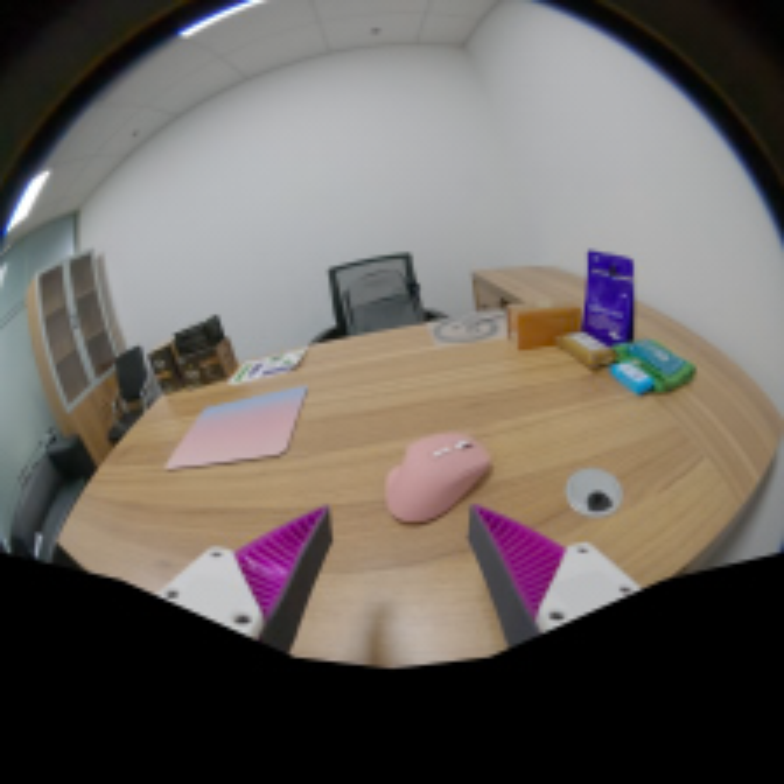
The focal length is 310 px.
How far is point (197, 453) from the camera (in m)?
0.447
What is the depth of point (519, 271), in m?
1.339
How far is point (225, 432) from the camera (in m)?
0.493
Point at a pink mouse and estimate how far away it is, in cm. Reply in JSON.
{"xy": [435, 470], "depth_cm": 29.3}
